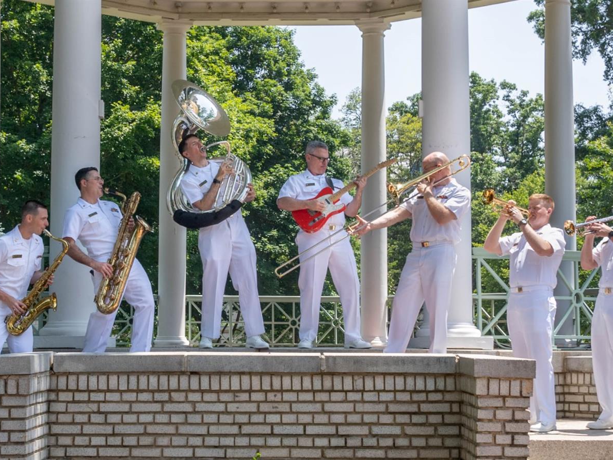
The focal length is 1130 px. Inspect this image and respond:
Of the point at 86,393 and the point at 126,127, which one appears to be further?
the point at 126,127

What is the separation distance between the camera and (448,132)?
11422mm

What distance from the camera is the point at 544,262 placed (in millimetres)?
10189

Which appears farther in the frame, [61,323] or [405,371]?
[61,323]

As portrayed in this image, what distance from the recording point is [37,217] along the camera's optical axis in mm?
10231

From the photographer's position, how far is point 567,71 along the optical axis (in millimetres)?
15908

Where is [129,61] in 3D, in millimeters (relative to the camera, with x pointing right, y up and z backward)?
(-5193, 4958, -33224)

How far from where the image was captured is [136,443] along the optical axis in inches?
362

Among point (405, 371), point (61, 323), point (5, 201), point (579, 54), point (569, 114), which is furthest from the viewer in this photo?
point (579, 54)

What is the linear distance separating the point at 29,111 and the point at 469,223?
73.1 ft

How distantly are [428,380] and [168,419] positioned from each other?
213 centimetres

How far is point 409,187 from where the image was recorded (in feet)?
35.6

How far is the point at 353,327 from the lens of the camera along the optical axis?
12501 mm

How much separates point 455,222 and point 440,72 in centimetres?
181

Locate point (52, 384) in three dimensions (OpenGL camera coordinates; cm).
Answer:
(-209, -127, -929)

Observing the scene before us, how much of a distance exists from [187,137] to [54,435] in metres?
3.66

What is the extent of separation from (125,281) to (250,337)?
162 cm

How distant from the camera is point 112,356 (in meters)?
9.24

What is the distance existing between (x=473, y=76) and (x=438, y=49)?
49736 millimetres

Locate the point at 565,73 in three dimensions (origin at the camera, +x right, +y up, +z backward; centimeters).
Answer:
(361, 218, -1589)

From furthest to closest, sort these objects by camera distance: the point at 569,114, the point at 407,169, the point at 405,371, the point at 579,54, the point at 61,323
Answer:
1. the point at 407,169
2. the point at 579,54
3. the point at 569,114
4. the point at 61,323
5. the point at 405,371

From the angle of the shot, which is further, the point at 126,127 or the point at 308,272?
the point at 126,127

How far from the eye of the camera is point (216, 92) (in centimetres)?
3426
